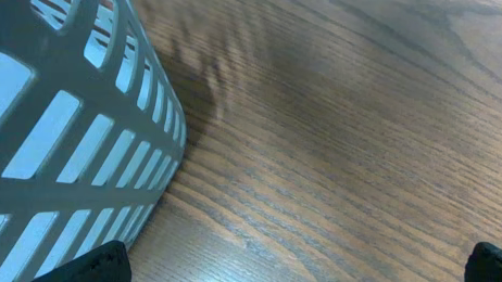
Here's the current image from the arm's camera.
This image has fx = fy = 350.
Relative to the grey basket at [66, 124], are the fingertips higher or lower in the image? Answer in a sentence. In the image, the fingertips appear lower than the grey basket at [66, 124].
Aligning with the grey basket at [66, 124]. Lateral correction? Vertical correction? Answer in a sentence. The alignment correction needed for the grey basket in the gripper's own frame is 6.4 centimetres to the left and 3.2 centimetres up.
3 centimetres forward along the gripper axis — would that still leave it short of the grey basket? Nope.
